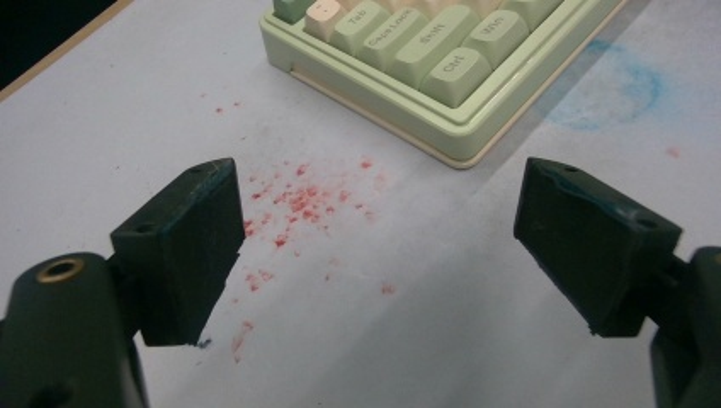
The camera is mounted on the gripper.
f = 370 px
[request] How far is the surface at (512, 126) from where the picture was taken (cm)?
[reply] ~15.0 cm
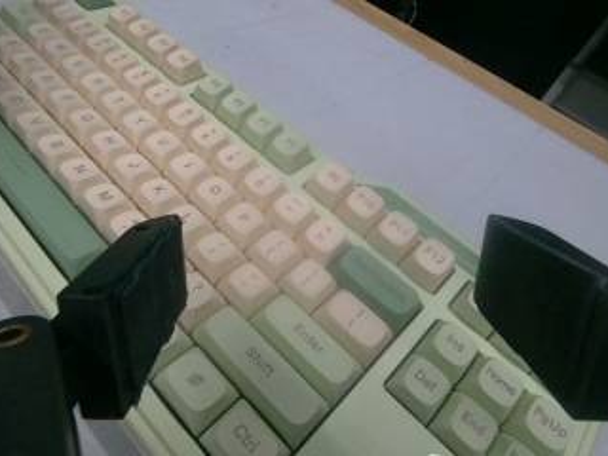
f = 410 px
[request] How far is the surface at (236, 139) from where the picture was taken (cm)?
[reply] ~20.4 cm
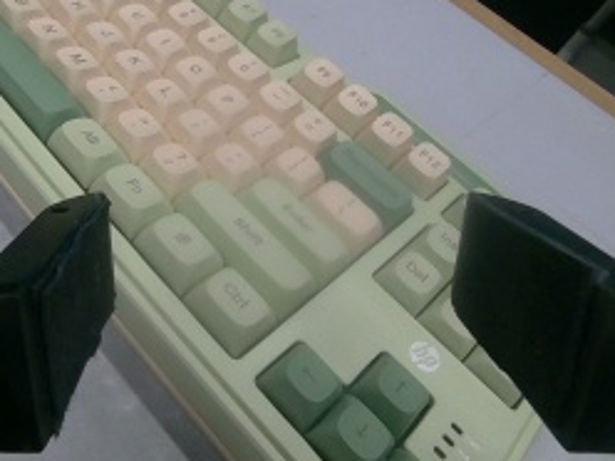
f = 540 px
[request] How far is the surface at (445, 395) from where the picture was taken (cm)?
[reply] ~16.5 cm
